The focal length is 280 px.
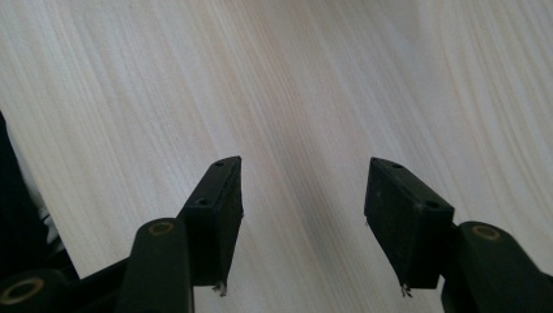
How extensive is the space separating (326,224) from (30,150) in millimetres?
180

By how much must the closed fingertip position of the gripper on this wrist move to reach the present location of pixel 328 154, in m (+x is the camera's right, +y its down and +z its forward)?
(0.022, -0.010, 0.054)

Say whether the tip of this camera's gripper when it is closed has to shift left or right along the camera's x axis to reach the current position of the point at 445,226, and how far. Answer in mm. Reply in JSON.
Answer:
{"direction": "right", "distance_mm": 33}

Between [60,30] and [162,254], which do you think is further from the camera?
[60,30]

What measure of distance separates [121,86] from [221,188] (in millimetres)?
121

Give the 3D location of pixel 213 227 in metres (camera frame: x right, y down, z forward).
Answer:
(-0.016, 0.018, 0.073)

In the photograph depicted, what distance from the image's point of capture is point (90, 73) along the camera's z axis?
6.43 inches

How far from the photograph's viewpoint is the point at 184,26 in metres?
0.163

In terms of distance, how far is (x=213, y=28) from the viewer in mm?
163

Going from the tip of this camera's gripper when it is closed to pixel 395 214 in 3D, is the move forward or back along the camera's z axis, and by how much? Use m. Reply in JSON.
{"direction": "back", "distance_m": 0.030}

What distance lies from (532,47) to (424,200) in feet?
0.536

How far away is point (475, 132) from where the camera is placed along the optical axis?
0.548 feet

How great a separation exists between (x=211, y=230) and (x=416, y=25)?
0.541ft

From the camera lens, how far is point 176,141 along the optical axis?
0.542 ft

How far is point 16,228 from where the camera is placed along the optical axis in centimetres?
25.6

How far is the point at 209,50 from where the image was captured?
16.3 centimetres

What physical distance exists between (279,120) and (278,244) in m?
0.073

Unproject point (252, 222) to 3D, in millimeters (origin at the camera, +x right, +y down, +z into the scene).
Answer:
(-14, 38, 168)

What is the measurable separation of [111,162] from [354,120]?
14.4 centimetres

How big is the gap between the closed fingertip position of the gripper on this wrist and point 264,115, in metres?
0.064

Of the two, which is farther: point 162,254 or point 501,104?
point 501,104

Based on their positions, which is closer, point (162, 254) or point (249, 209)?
point (162, 254)

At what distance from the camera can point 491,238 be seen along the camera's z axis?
0.065 meters

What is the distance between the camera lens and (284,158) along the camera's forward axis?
0.546 feet

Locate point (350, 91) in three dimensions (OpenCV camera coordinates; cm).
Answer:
(4.4, -3.8, 16.5)
